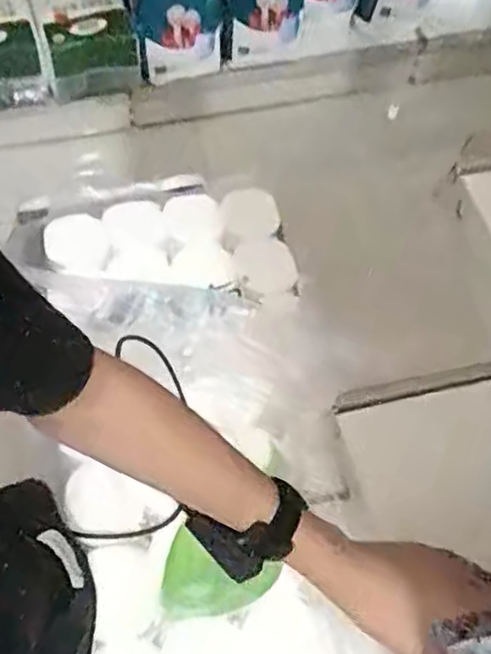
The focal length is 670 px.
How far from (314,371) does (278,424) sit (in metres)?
0.067

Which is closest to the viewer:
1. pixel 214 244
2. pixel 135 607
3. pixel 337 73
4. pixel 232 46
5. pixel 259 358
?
pixel 135 607

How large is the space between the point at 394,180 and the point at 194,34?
63.9 centimetres

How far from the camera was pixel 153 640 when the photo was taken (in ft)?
2.062

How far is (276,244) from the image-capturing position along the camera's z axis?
0.861 meters

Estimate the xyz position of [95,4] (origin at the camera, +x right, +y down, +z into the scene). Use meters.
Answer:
(-0.334, -0.715, 1.487)

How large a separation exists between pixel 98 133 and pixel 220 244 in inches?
38.57

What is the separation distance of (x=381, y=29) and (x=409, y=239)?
0.558 meters

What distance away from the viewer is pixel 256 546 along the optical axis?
486 millimetres

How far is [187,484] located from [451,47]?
1756 millimetres

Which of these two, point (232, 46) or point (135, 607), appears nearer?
point (135, 607)

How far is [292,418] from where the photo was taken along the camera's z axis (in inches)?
27.99

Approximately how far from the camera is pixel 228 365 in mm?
724

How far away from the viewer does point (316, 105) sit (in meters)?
1.788

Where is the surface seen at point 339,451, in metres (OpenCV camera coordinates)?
(0.096, 0.127, 0.697)

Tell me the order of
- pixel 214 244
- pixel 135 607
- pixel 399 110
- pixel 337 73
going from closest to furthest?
pixel 135 607
pixel 214 244
pixel 337 73
pixel 399 110

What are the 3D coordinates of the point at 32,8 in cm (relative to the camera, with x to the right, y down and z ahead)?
(-47.1, -70.3, 147.1)

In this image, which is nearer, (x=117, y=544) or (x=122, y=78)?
(x=117, y=544)

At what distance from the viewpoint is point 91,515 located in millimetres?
682

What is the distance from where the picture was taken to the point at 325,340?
0.749 meters

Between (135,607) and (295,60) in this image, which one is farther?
(295,60)

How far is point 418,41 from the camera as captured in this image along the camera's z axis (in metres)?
1.843

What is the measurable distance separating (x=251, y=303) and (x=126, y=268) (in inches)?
6.42
